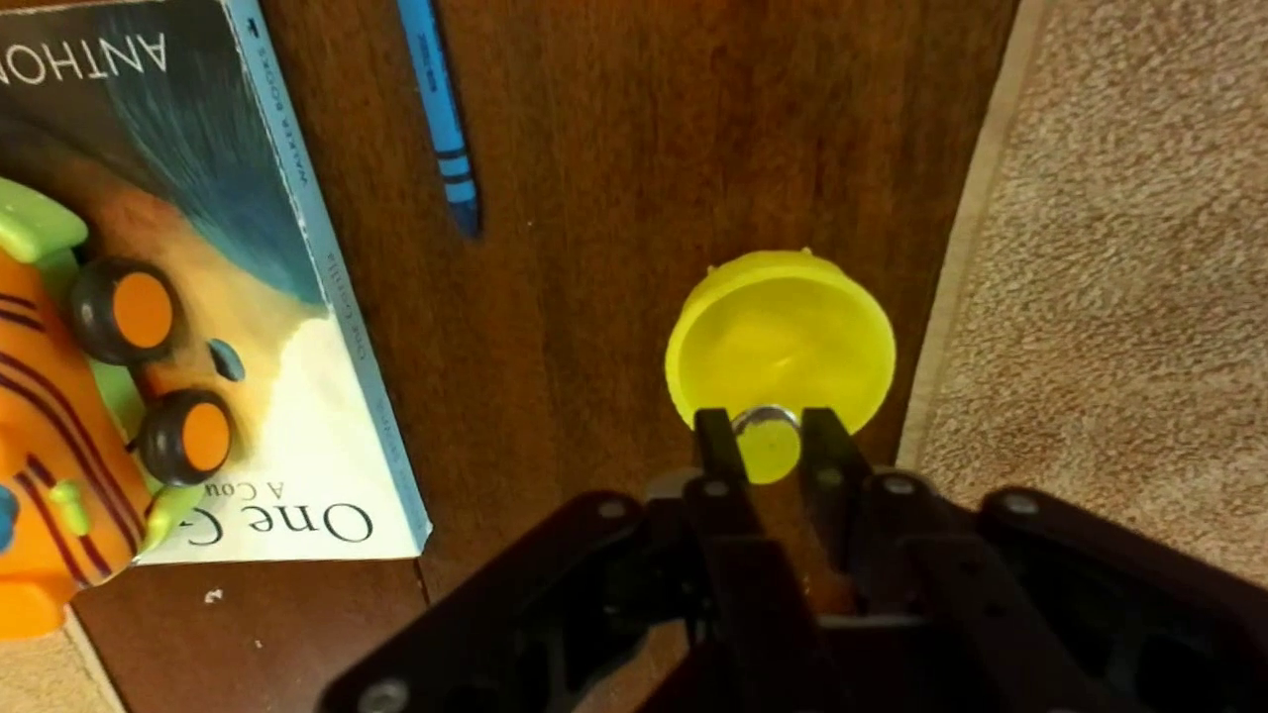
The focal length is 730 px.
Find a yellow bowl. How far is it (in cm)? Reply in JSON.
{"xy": [792, 338], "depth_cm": 19.4}
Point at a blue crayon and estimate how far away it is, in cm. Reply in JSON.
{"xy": [441, 119], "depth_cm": 18.7}
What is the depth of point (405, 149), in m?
0.198
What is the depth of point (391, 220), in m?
0.209
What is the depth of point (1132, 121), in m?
0.183
